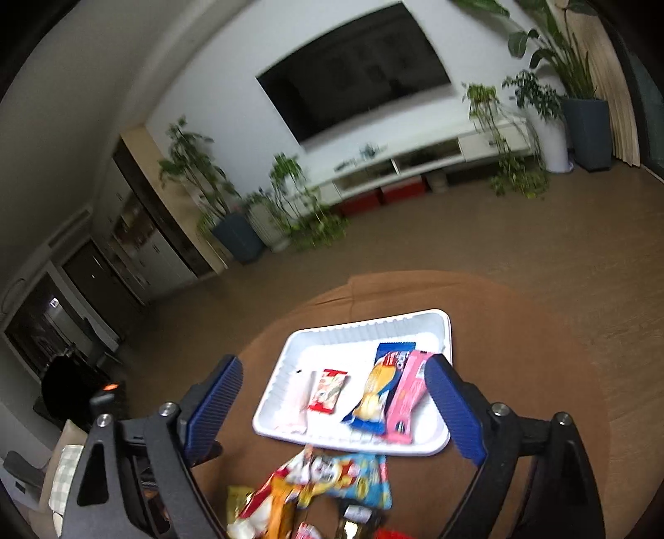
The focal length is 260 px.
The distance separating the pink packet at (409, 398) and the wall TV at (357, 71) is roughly 2305 millimeters.
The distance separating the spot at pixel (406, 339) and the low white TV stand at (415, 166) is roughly 1849 millimeters.
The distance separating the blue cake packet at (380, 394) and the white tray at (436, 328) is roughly 130 millimeters.
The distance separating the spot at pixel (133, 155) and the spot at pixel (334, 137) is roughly 2444 millimeters.
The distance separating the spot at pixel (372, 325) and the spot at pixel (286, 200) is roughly 2160 millimeters.
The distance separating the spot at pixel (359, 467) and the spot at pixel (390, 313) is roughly 267 millimeters.
